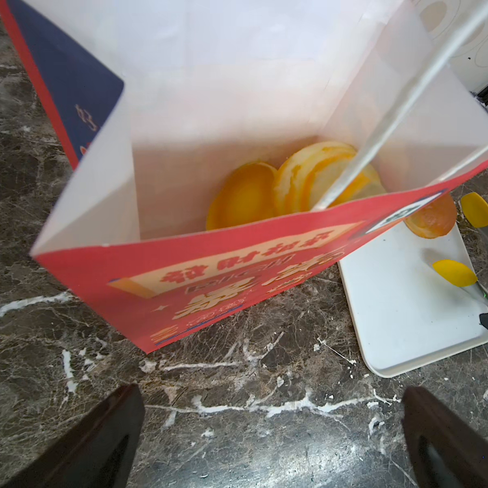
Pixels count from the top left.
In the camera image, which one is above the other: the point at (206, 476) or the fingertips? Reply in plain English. In the camera image, the fingertips are above the point at (206, 476).
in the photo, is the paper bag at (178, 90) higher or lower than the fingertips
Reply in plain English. In the photo, the paper bag at (178, 90) appears higher than the fingertips.
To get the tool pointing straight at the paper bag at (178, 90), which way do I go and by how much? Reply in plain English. You'd go 51 millimeters left and 90 millimeters up.
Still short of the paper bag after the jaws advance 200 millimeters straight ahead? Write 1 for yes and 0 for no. 0
